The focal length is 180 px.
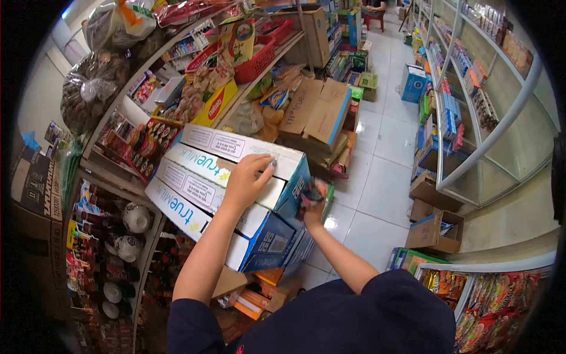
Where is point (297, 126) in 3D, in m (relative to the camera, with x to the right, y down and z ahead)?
(0.051, -0.279, 0.950)

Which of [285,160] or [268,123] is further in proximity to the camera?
[268,123]

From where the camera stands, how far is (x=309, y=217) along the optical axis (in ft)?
1.367

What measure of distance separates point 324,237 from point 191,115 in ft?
1.851

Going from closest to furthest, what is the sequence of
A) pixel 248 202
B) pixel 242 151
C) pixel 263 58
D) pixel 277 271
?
pixel 248 202, pixel 242 151, pixel 263 58, pixel 277 271

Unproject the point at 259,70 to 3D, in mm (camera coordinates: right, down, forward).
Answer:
(-128, -468, 679)

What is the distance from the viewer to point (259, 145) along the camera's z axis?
0.388 m

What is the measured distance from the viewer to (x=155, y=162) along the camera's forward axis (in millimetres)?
530

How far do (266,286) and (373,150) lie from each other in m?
1.268

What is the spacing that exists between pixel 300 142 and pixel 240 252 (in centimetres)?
87.5

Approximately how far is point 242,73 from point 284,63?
0.660m

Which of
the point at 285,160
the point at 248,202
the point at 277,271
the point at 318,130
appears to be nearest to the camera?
the point at 248,202

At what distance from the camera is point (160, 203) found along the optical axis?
1.277 feet

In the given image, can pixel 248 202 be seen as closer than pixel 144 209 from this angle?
Yes

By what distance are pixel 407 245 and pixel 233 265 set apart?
1222 millimetres

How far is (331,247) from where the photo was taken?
1.315 ft

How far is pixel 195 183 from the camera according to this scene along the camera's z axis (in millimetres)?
390

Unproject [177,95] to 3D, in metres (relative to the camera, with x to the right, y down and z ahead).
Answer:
(-0.521, -0.393, 0.673)

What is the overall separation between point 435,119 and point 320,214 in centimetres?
125.7

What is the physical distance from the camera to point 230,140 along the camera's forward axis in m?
0.419

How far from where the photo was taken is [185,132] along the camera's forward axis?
484mm

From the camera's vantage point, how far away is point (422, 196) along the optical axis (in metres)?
0.951

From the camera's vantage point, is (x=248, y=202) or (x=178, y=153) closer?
(x=248, y=202)
